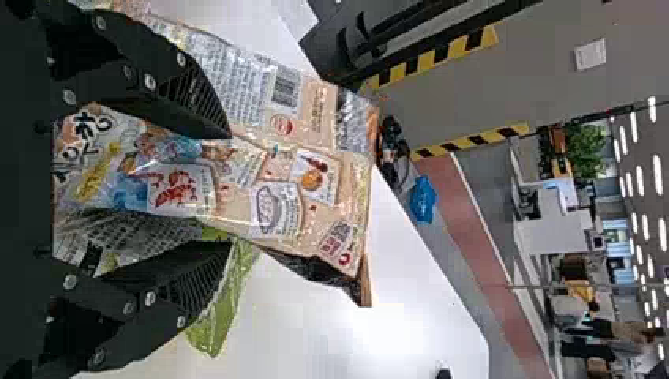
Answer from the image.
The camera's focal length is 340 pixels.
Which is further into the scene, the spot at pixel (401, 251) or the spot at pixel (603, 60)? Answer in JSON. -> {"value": "spot at pixel (603, 60)"}
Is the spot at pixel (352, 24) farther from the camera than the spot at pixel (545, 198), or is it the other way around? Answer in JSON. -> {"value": "spot at pixel (545, 198)"}
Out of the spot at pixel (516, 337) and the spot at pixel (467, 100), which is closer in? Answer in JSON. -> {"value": "spot at pixel (467, 100)"}
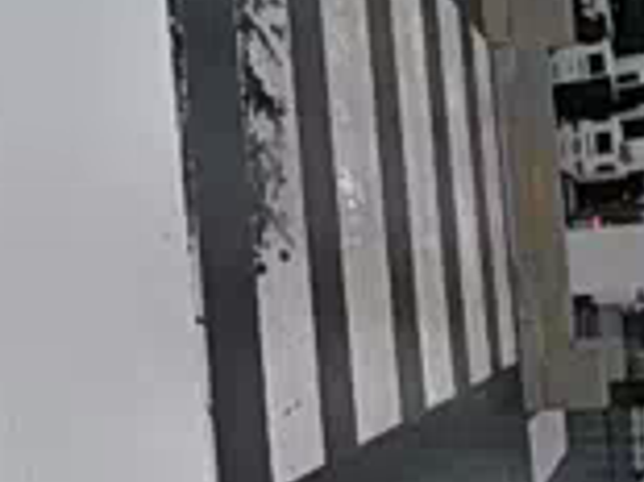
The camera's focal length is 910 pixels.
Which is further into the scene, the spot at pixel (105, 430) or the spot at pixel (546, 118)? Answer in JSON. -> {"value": "spot at pixel (546, 118)"}
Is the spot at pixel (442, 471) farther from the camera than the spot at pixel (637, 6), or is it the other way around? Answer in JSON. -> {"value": "spot at pixel (637, 6)"}
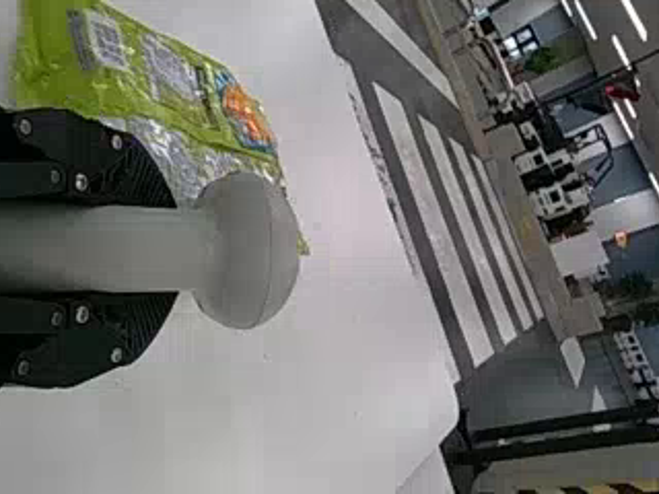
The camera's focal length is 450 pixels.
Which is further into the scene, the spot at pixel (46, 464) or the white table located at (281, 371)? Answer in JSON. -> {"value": "white table located at (281, 371)"}
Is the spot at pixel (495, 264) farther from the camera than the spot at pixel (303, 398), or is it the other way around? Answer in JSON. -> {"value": "spot at pixel (495, 264)"}
